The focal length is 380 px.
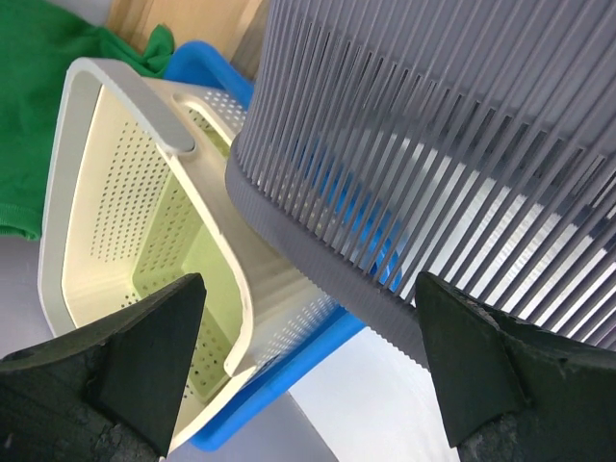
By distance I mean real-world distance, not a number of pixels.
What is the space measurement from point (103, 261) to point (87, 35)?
1.019ft

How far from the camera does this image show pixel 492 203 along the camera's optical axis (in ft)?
0.426

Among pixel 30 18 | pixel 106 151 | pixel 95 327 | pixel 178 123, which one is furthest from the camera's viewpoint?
pixel 30 18

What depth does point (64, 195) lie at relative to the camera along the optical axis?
403mm

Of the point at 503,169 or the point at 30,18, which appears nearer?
the point at 503,169

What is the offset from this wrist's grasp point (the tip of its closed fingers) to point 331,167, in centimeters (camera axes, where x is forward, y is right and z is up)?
(0.5, 1.0, 4.5)

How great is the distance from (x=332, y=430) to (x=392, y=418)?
0.101 meters

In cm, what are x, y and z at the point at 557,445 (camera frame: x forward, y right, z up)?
(6.6, 4.3, -3.8)

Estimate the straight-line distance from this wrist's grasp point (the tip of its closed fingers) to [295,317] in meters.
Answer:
0.147

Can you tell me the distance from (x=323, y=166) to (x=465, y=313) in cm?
8.2

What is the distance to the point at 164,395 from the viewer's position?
0.107 m

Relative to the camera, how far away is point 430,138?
0.419 feet

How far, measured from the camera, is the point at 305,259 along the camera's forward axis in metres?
0.171

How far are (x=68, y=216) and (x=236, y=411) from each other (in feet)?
0.955

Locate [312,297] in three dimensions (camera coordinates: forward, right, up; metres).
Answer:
(0.290, -0.001, -0.052)

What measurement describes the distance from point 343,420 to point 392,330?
0.400m

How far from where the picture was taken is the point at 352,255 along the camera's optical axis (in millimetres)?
160

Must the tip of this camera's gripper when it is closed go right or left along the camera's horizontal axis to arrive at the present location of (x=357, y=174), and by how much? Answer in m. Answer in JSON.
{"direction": "right", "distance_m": 0.020}

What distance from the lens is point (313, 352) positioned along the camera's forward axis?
331 millimetres

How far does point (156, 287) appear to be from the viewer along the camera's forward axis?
56.5 centimetres

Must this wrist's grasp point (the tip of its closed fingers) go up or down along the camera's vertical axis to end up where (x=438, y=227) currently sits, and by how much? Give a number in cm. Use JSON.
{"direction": "up", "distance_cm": 2.0}

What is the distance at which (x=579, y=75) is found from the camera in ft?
0.337

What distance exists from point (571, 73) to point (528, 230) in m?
0.046

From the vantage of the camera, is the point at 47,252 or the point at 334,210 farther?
the point at 47,252

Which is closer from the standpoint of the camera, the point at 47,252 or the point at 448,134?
the point at 448,134

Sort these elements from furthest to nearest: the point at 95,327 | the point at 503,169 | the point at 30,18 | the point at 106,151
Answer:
the point at 30,18, the point at 106,151, the point at 503,169, the point at 95,327

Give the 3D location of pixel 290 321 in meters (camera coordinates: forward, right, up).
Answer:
(0.284, -0.018, -0.069)
